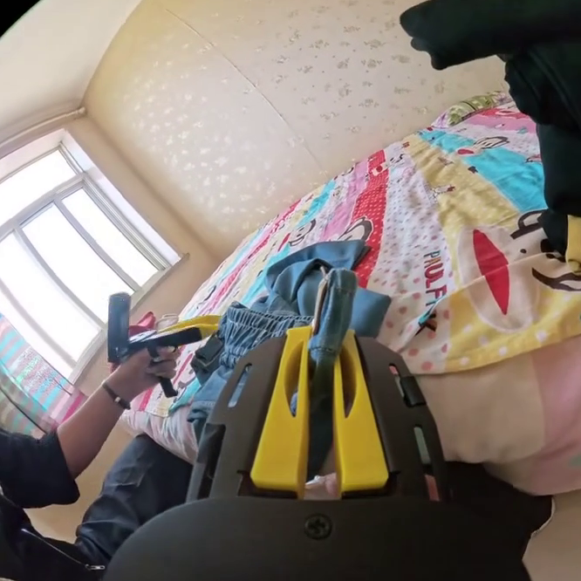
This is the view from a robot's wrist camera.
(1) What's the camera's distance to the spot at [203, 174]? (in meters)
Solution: approx. 2.049 m
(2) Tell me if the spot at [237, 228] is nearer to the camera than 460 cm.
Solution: yes
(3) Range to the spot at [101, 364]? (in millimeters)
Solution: approx. 1451 mm
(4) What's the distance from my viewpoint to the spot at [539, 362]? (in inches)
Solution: approx. 4.2 in
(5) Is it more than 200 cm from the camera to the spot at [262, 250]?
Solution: no
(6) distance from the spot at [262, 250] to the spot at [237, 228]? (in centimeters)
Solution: approx. 128.6 cm
